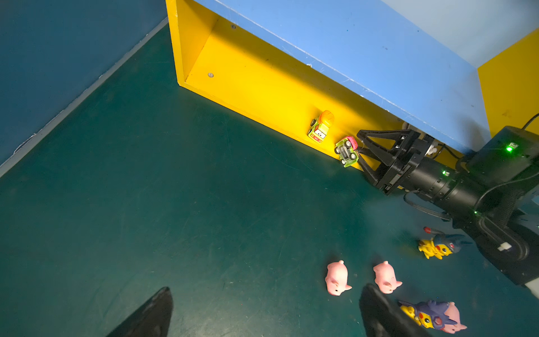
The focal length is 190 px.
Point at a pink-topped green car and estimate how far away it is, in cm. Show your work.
Position in the image: (345, 152)
Edge pixels: (341, 139), (355, 163)
Span in the image = sqrt((355 - 341)^2 + (163 - 139)^2) = 28 px
Actual span: about 4.8 cm
Distance = focal length * actual span / span in the image = 190 * 4.8 / 28 = 32.6 cm
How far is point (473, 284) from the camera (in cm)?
40.3
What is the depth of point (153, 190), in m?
0.26
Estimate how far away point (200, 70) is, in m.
0.32
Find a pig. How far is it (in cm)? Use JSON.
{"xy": [337, 277], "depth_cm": 28.7}
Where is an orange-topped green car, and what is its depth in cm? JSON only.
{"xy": [320, 127], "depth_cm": 32.9}
